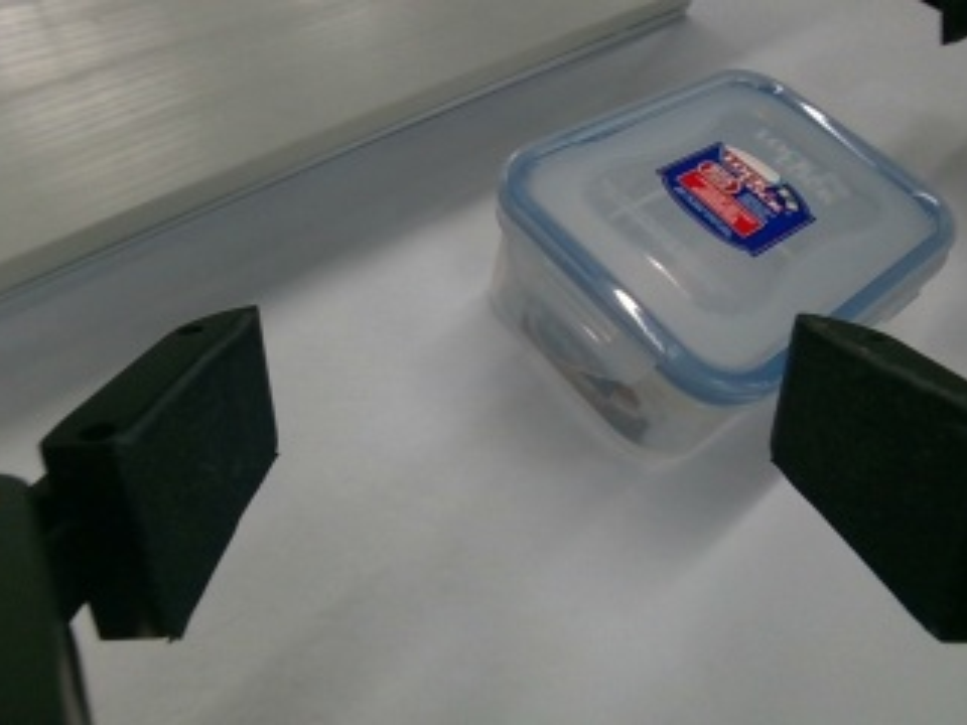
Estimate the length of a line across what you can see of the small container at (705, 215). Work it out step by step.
Real size ≈ 12.2 cm
Edges: (535, 346), (852, 135)
Size in the image = √((852 - 535)² + (346 - 135)²) = 381 px
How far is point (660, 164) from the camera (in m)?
0.18
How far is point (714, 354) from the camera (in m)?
0.15
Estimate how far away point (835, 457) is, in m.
0.09
